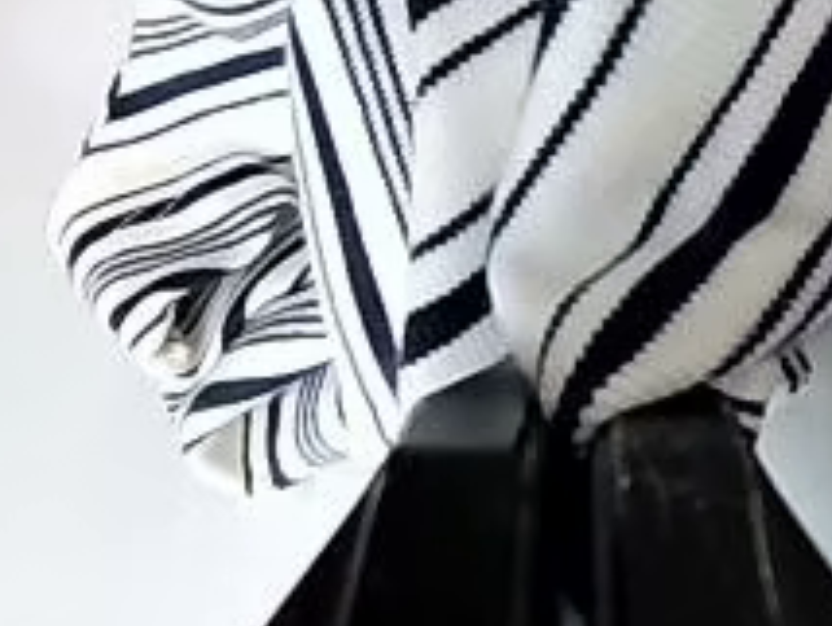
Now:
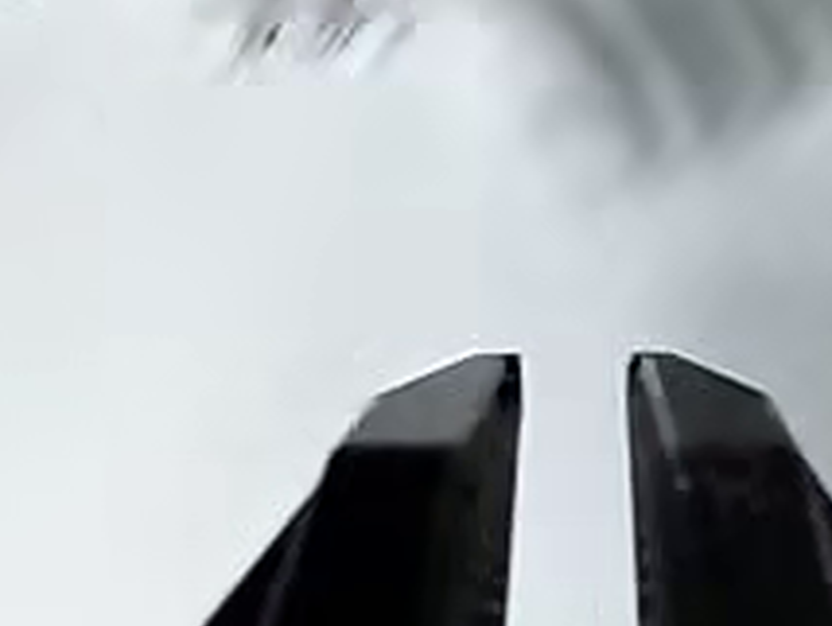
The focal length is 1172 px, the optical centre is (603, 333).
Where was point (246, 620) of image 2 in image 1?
on the gripper
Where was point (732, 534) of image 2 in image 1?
on the gripper
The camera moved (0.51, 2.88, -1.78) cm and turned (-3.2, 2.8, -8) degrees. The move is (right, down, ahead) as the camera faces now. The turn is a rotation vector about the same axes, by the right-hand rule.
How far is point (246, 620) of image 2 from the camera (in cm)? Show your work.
Same point in image 1: it moves with the camera, so can't triangulate
Depth by eye ≈ 6.6 cm
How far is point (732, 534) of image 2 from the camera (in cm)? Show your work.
Same point in image 1: it moves with the camera, so can't triangulate
Depth by eye ≈ 6.7 cm
